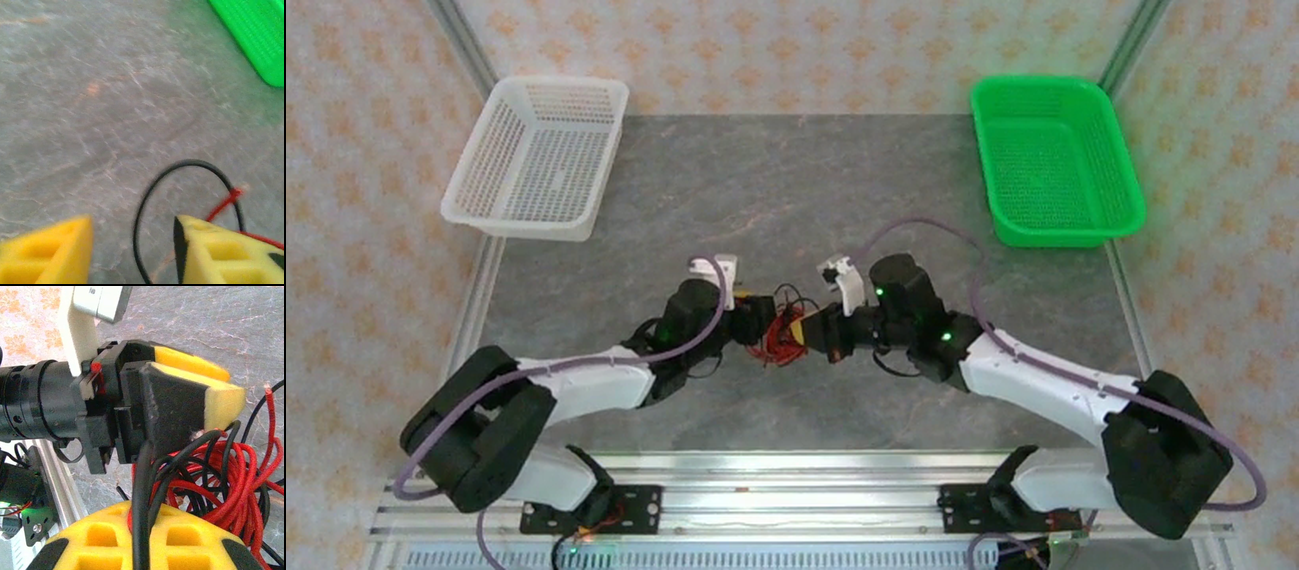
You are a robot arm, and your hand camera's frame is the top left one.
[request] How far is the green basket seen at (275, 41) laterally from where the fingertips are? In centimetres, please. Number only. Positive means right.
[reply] +24.3
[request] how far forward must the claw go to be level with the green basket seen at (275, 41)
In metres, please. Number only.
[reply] 0.368
